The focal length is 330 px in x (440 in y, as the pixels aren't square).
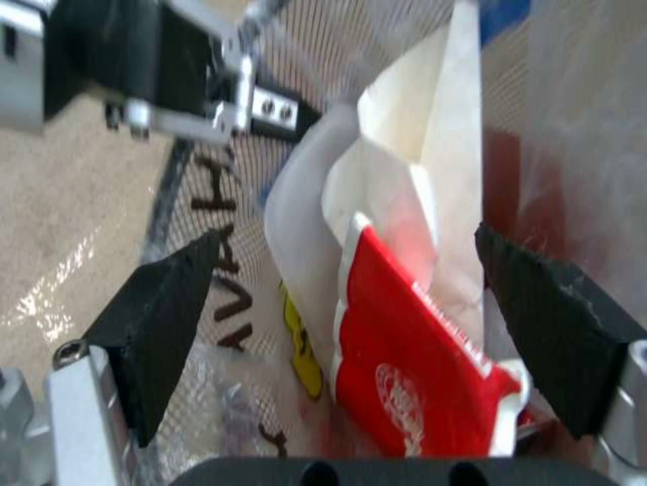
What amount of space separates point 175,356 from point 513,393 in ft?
0.428

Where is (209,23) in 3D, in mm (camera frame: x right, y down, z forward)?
(-40, -56, 113)

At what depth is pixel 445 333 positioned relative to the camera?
0.144m

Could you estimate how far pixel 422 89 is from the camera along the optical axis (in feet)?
0.572

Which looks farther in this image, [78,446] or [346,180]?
[346,180]

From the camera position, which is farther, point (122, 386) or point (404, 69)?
point (404, 69)

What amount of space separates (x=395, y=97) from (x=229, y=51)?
89mm

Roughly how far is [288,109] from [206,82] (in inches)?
2.12

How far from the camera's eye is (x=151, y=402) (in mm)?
84

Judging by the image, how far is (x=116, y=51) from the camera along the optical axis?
0.097 metres

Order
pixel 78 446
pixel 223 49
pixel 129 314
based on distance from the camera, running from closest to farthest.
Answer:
1. pixel 78 446
2. pixel 129 314
3. pixel 223 49

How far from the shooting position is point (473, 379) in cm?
13.9

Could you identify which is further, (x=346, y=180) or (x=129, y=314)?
(x=346, y=180)

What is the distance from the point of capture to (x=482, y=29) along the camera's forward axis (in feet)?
0.553

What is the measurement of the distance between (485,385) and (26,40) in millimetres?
181

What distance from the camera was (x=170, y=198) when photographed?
141 millimetres

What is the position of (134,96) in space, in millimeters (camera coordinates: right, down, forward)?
(-59, -33, 100)

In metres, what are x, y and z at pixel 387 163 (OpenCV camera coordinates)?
(0.030, -0.029, 0.161)

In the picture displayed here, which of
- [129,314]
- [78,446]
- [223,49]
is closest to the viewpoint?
[78,446]

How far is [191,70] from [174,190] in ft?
0.151

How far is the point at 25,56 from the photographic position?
0.095 metres

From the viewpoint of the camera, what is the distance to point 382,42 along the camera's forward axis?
179mm

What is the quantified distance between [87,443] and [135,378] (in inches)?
0.65
